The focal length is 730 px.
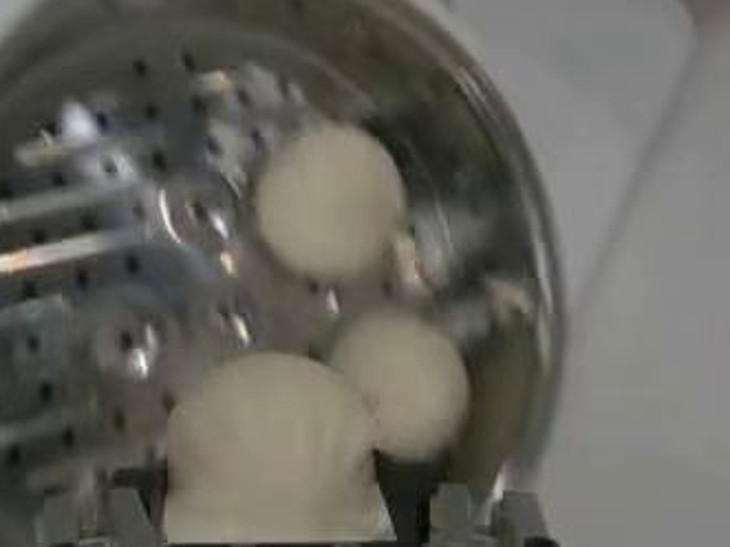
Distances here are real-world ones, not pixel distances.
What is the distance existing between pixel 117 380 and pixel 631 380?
1.390 ft

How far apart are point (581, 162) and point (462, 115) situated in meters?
0.35

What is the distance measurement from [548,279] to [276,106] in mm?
163

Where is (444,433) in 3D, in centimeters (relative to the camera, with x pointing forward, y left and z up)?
(36.5, -3.8, -7.9)

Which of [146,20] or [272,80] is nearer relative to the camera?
[146,20]

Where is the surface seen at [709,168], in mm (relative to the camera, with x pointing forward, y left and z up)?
(674, -286, 87)

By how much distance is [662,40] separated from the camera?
0.75 m

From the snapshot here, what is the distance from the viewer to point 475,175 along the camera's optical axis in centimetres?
38.8

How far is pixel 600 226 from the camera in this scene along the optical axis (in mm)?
698

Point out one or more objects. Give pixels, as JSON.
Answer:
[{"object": "baozi", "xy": [276, 448]}]

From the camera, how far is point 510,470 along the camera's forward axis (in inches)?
14.14

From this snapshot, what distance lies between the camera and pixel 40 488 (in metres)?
0.30

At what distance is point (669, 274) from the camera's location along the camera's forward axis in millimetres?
636

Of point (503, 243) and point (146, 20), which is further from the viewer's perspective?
point (503, 243)

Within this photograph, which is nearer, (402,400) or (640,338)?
(402,400)

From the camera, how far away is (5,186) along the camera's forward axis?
306 millimetres

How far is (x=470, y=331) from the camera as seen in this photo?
40.6 centimetres

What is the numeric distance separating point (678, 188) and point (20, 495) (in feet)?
1.96
